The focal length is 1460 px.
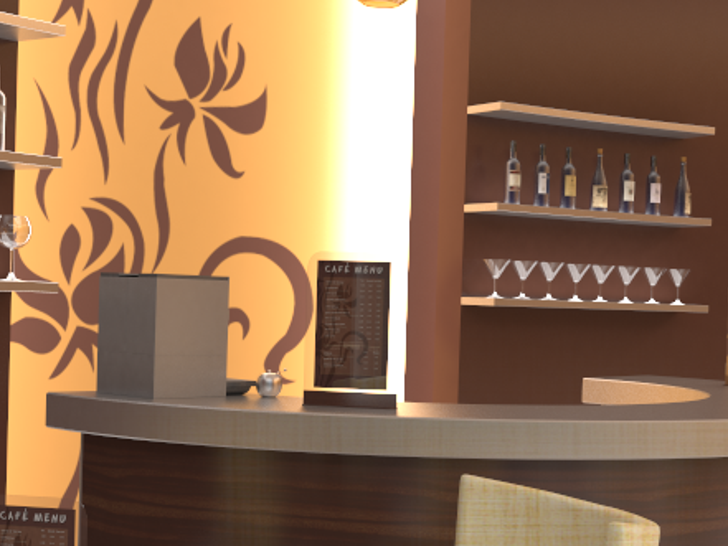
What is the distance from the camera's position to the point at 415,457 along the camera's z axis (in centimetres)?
369

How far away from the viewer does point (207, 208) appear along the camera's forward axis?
6.69 metres

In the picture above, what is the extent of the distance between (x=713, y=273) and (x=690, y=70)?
40.5 inches

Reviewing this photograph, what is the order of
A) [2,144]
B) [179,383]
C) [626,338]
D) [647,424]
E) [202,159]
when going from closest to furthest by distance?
1. [647,424]
2. [179,383]
3. [2,144]
4. [202,159]
5. [626,338]

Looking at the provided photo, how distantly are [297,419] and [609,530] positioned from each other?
1333mm

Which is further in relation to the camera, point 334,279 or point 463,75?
point 463,75

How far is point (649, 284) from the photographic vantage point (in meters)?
7.18

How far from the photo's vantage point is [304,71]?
703 centimetres

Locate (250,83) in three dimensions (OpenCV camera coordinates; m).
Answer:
(-0.52, -0.87, 6.83)

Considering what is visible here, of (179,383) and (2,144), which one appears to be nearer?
(179,383)

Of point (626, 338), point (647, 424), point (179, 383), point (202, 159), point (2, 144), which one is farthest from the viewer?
point (626, 338)

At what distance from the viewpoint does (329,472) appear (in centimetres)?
373

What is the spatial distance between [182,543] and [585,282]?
356 cm

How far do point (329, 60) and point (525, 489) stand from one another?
4330 mm

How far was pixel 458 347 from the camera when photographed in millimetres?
6665

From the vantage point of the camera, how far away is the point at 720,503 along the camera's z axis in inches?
153

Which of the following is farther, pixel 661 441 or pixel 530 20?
pixel 530 20

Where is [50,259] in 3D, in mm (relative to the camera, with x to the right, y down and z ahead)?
(-1288, -51, 6195)

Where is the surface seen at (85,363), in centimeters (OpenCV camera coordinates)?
(-117, 39, 630)

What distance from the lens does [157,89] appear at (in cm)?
652

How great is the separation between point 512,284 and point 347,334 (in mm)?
2975

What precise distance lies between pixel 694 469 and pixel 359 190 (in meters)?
3.66

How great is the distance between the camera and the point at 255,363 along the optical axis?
6.86 m
